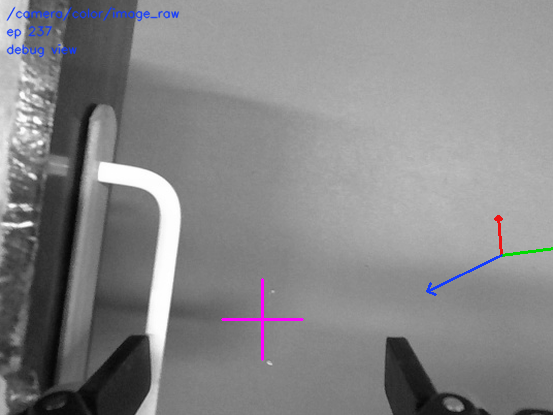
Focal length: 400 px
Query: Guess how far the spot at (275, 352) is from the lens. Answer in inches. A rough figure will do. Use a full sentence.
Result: The distance from the camera to the spot at (275, 352) is 12 in.
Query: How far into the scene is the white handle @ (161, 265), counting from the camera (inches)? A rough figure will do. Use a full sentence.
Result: As far as I can tell, the white handle @ (161, 265) is 6 in from the camera.
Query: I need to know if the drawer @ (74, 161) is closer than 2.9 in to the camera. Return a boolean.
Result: False
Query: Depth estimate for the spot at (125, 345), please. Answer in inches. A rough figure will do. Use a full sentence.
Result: From the viewpoint of this photo, the spot at (125, 345) is 6 in away.
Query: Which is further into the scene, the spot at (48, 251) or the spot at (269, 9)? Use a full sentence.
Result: Checking the spot at (48, 251) against the spot at (269, 9), the farther from the camera turns out to be the spot at (269, 9).
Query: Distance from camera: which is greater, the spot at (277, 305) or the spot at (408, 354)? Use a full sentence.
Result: Of the spot at (277, 305) and the spot at (408, 354), the camera is farther from the spot at (277, 305).
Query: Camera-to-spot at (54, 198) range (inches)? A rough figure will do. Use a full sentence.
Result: Relative to the camera, the spot at (54, 198) sits at a depth of 5 in.
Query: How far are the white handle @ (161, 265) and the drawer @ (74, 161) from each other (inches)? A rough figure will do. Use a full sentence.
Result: Between the white handle @ (161, 265) and the drawer @ (74, 161), the distance is 2 in.
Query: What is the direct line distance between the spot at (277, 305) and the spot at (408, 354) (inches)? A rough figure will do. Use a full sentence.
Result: The distance from the spot at (277, 305) to the spot at (408, 354) is 7 in.
